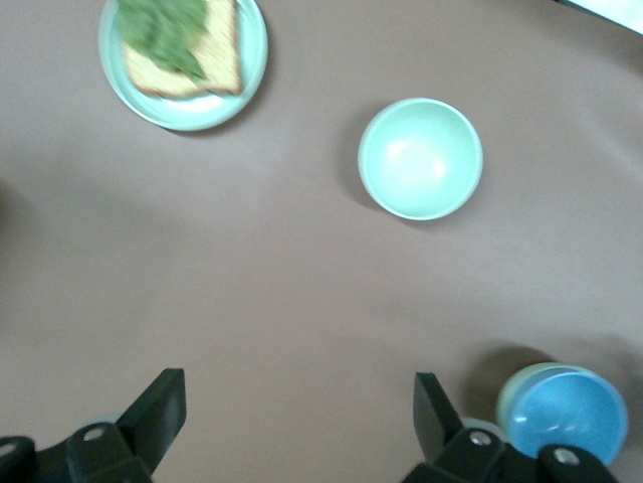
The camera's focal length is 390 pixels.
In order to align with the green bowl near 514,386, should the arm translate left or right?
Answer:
right
